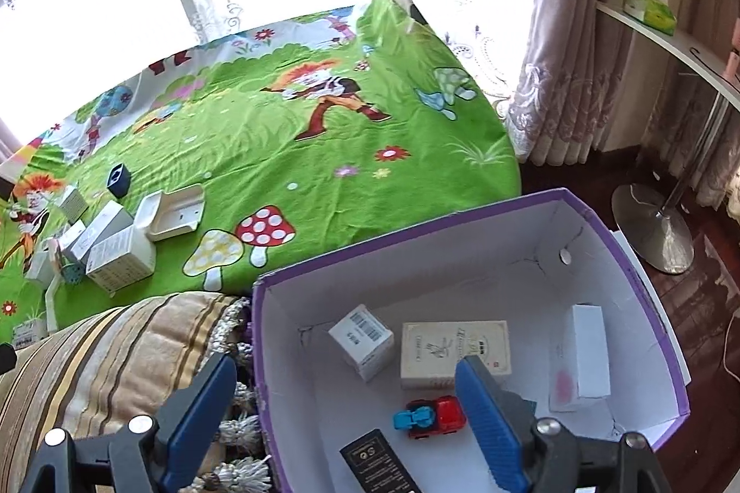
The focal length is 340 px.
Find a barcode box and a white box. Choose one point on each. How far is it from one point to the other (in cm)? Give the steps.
Barcode box: at (359, 341), depth ≈ 26.5 cm
White box: at (583, 358), depth ≈ 22.4 cm
Gap in the image plane ≈ 19.0 cm
Depth gap = 26.5 - 22.4 = 4.1 cm
Straight-line distance = √(gap in the image plane² + depth gap²) = √(19.0² + 4.1²) = 19.4 cm
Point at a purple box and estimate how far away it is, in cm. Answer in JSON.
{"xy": [629, 276], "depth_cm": 21.1}
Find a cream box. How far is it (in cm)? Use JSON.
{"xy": [449, 352], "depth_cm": 26.7}
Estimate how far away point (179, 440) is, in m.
0.068
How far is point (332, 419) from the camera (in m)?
0.292
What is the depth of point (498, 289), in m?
0.341
